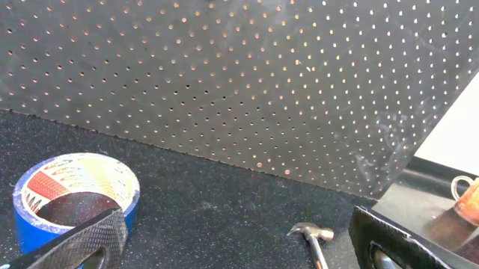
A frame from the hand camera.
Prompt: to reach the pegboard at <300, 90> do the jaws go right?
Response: Yep.

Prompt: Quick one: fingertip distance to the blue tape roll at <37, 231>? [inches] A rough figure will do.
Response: 6 in.

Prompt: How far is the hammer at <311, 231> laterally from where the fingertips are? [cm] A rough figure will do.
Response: 9 cm to the right.

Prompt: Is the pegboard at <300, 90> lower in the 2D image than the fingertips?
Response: Nope.

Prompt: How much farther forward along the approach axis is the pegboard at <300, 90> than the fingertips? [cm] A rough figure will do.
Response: 26 cm.

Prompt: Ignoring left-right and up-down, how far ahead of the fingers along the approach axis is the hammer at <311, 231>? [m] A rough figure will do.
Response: 0.14 m.

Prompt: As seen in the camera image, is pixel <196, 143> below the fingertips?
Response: Nope.

